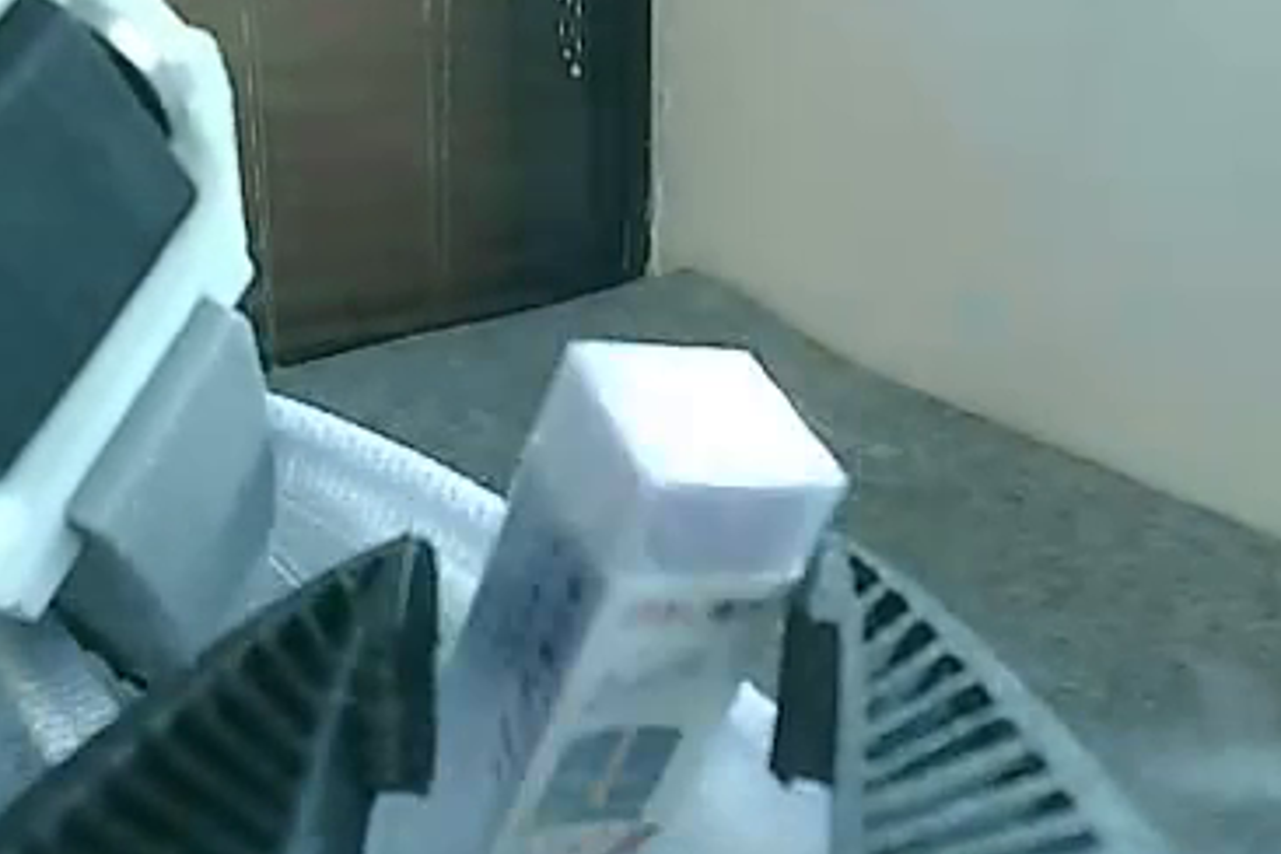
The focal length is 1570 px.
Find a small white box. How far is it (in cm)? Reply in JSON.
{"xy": [677, 495], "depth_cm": 11.4}
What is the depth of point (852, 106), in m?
0.646
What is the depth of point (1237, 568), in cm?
50.3
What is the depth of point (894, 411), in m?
0.621
